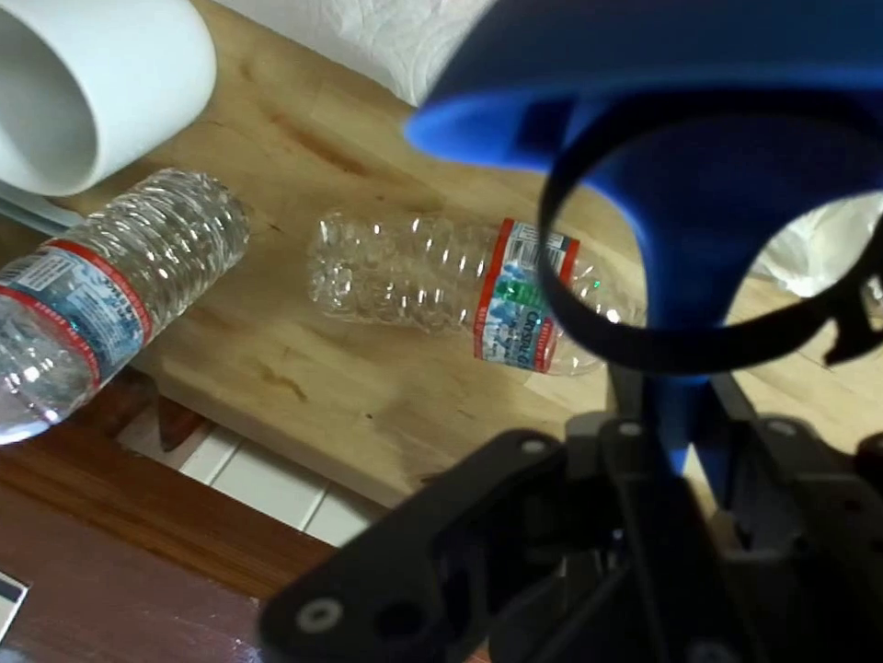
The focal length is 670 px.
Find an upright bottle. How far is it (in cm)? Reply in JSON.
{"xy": [86, 295], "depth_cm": 29.2}
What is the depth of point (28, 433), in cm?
28.3
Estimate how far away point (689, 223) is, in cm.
12.3
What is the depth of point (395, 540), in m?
0.096
